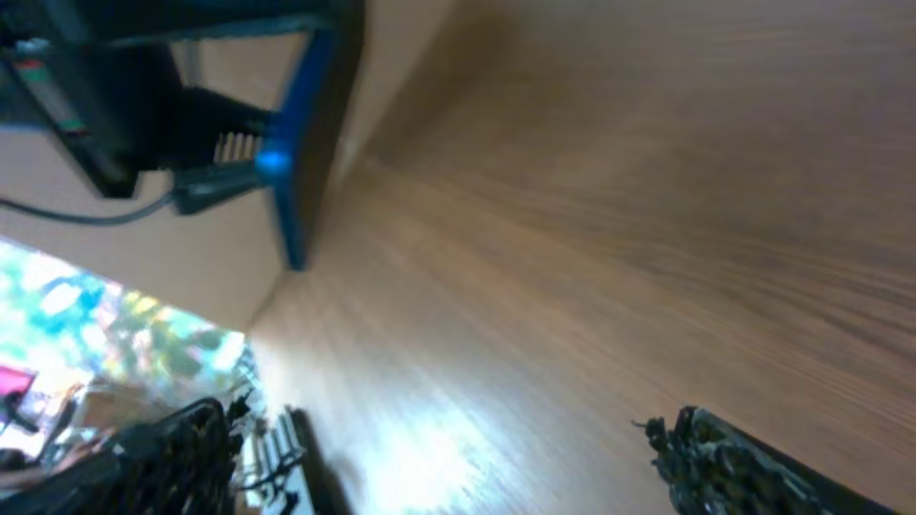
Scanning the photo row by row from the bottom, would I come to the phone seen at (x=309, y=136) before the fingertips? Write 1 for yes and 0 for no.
0
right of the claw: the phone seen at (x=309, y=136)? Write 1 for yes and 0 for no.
0
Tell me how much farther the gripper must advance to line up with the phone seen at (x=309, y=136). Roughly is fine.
3 in
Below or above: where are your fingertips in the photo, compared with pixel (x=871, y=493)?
above
